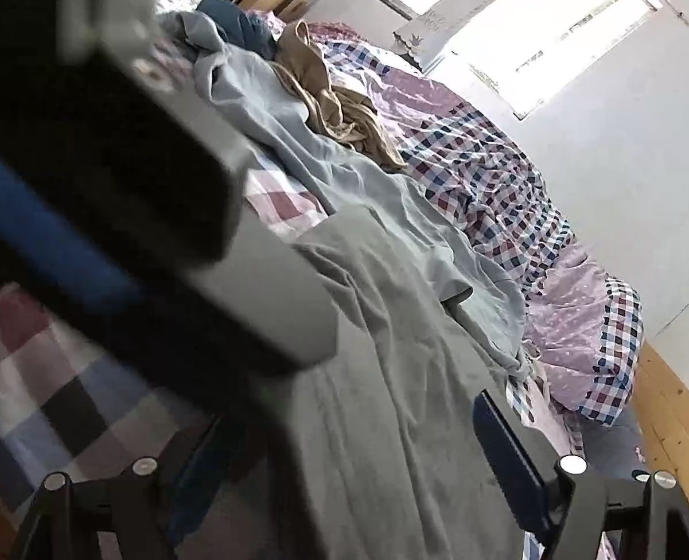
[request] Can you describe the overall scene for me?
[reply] Several loose pieces of cloth in grey, tan and dark blue lie spread over checked fabric, with rumpled pink and checked bedding alongside. A pale wall and a bright window are in the background, and the view is tilted. Dark parts of a robot or gripper fill the left side and lower corners.
[request] Tell me how far into the scene point (474, 440) sits, measured from the camera.
[reply] About 20.2 cm
[request] Find the distance between the grey-green garment near (368, 222) and the camera.
[reply] About 26.7 cm
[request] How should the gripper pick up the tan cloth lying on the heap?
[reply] Pinch a raised fold of the tan cloth and lift it slowly, so that the fabrics beneath it aren't dragged along.
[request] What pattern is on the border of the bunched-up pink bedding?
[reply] It has a checked pattern in dark blue, red and white.
[request] depth from camera for point (547, 129)
[reply] About 118.1 cm
